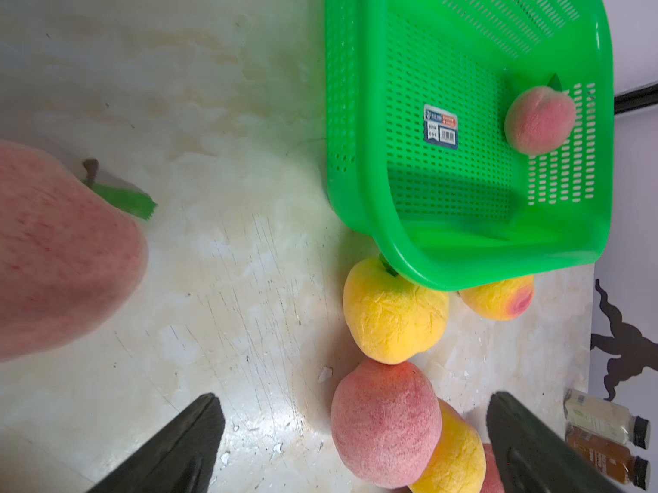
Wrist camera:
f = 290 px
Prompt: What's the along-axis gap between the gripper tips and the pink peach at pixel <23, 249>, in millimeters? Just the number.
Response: 13

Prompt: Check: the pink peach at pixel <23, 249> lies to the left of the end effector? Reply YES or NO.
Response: YES

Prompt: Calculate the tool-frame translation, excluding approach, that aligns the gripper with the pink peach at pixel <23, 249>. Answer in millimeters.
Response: 96 to the left / 50 up

